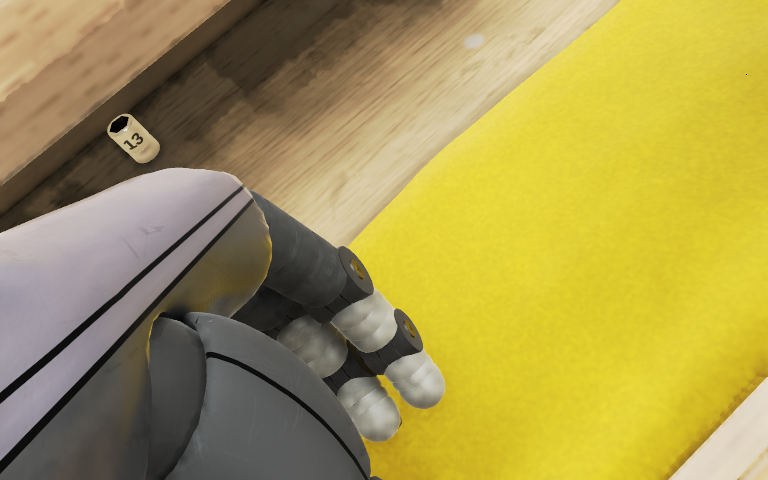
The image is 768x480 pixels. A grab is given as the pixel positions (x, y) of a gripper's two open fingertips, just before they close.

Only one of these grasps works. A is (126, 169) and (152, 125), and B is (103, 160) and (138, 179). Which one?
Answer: A

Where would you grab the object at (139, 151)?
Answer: [[118, 168], [166, 125]]

